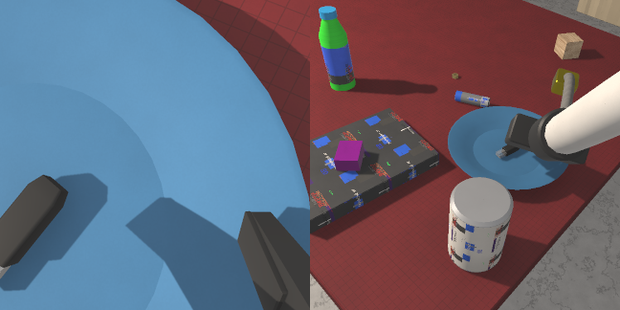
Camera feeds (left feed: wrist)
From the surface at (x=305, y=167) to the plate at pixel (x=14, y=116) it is 0.121 m.
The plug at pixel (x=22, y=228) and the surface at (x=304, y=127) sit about 0.116 m from each other.
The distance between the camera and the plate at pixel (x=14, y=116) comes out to 0.145 m.
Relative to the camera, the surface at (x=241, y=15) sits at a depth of 0.153 m.
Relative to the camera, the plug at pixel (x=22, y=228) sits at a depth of 0.124 m.
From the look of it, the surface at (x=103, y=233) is 0.136 m from the camera.
